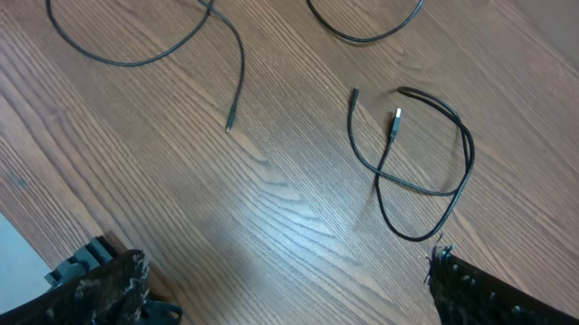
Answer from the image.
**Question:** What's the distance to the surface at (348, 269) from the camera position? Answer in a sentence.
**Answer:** The surface at (348, 269) sits about 38.2 cm away.

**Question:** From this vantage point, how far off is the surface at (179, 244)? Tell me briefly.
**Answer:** Close to 35.0 cm.

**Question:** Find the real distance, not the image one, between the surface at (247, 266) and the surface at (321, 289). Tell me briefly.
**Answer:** 9.8 cm

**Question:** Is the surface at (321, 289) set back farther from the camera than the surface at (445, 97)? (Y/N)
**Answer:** N.

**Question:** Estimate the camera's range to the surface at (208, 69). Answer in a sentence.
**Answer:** The camera is 39.6 cm from the surface at (208, 69).

